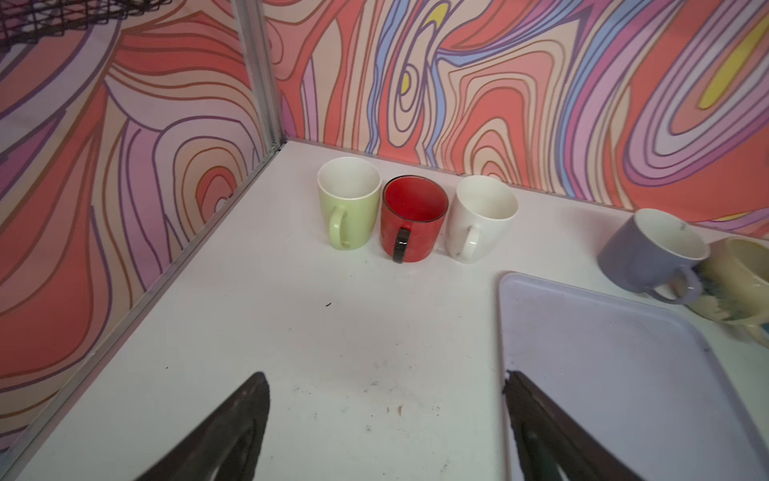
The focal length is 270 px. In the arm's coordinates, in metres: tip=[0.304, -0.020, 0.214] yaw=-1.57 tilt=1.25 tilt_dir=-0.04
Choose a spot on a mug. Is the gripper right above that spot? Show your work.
Mug: pixel (655, 247)
Spot straight below the gripper: (357, 470)
Offset right in the image ≈ 0.368 m
Offset up in the image ≈ 0.202 m
Image right, in the arm's axes = (cos(yaw), sin(yaw)) = (cos(-1.57), sin(-1.57)) = (0.001, -1.000)
Image up, in the arm's axes = (-sin(yaw), cos(yaw)) = (1.000, 0.001)
Move = offset right * image right + offset up * image up = 0.368 * (0.001, -1.000) + 0.202 * (1.000, 0.001) = (0.202, -0.368) m
New position = tip + move = (0.304, -0.020) + (0.202, -0.368) = (0.506, -0.388) m
Distance to move = sqrt(0.202^2 + (-0.368)^2) = 0.420 m
Lined up (within 0.02 m)? 0.420 >= 0.02, so no
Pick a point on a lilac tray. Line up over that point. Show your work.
Lilac tray: pixel (621, 361)
Spot straight below the gripper: (357, 470)
Offset right in the image ≈ 0.314 m
Offset up in the image ≈ 0.096 m
Image right, in the arm's axes = (cos(yaw), sin(yaw)) = (cos(-1.57), sin(-1.57)) = (0.001, -1.000)
Image up, in the arm's axes = (-sin(yaw), cos(yaw)) = (1.000, 0.001)
Move = offset right * image right + offset up * image up = 0.314 * (0.001, -1.000) + 0.096 * (1.000, 0.001) = (0.096, -0.314) m
New position = tip + move = (0.304, -0.020) + (0.096, -0.314) = (0.400, -0.334) m
Distance to move = sqrt(0.096^2 + (-0.314)^2) = 0.328 m
Lined up before the move (within 0.02 m)? 0.328 >= 0.02, so no
